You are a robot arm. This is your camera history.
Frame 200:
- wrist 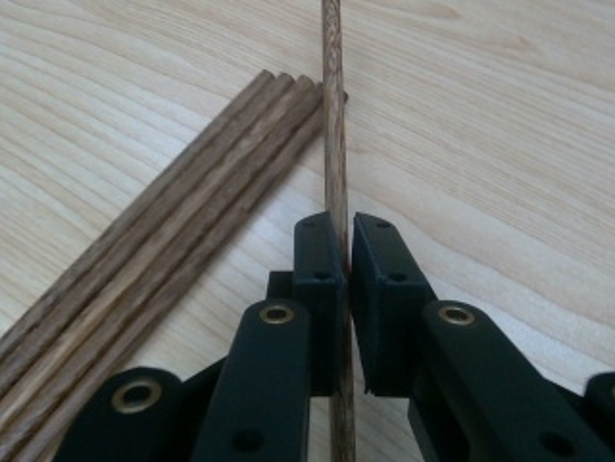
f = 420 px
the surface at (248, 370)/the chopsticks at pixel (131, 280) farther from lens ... The chopsticks at pixel (131, 280).
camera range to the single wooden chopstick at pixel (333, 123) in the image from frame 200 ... 12.7 cm.
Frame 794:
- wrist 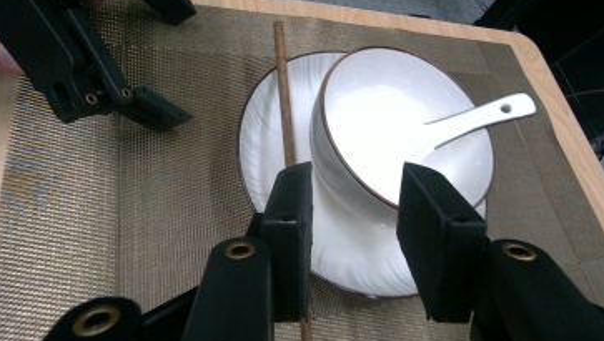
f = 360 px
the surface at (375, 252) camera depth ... 23.6 cm.
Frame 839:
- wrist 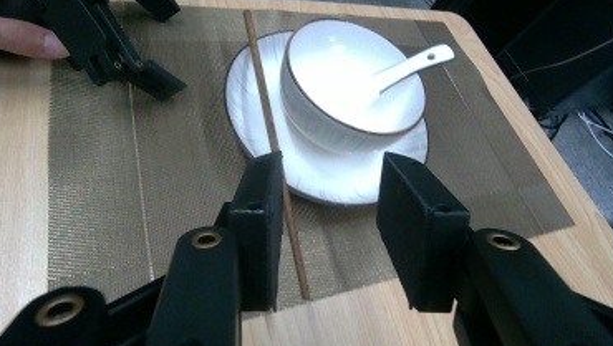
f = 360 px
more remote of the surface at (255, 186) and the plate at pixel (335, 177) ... The plate at pixel (335, 177).
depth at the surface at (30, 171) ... 23.0 cm.
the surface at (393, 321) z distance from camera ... 26.0 cm.
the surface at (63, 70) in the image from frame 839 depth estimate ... 27.3 cm.
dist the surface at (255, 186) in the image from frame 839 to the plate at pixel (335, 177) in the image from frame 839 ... 21.5 cm.
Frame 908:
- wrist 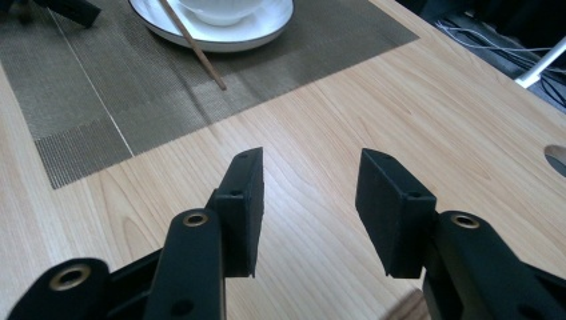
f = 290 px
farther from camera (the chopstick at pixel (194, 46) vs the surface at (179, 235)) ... The chopstick at pixel (194, 46).
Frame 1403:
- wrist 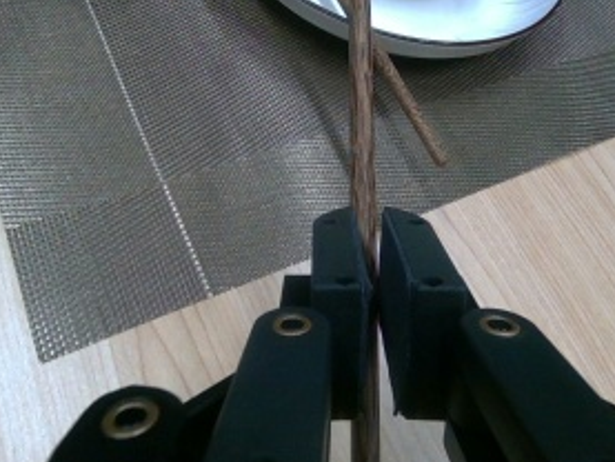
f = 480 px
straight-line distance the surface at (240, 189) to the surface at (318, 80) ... 7.0 cm.
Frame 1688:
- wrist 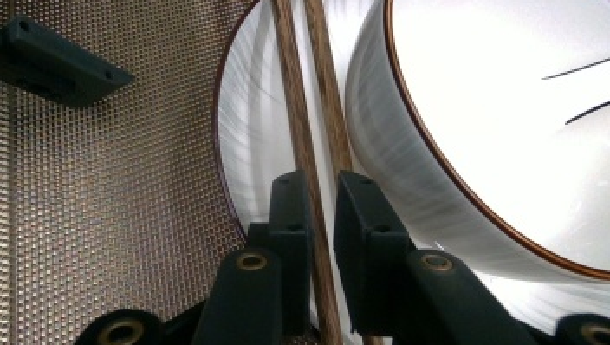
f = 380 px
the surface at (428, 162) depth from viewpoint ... 9.1 cm.
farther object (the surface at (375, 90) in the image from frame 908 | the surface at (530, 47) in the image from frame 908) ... The surface at (530, 47) in the image from frame 908.
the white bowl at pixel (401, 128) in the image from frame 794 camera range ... 23.2 cm.
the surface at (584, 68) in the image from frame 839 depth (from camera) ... 118.7 cm.
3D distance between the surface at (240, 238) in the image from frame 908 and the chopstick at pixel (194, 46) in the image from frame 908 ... 24.7 cm.
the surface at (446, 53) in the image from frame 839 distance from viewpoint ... 28.8 cm.
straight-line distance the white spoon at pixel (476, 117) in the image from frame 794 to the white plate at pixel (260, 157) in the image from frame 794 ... 13.9 cm.
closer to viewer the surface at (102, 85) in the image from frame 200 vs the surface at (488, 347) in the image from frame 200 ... The surface at (488, 347) in the image from frame 200.
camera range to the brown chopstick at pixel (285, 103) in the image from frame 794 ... 23.7 cm.
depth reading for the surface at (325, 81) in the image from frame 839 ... 28.9 cm.
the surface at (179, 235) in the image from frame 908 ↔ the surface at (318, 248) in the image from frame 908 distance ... 16.1 cm.
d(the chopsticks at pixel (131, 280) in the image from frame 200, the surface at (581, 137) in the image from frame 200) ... 17.4 cm.
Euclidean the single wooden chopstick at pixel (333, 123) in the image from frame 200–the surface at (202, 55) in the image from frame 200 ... 8.1 cm.
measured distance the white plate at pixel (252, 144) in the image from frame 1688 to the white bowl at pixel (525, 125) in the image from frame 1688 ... 9.9 cm.
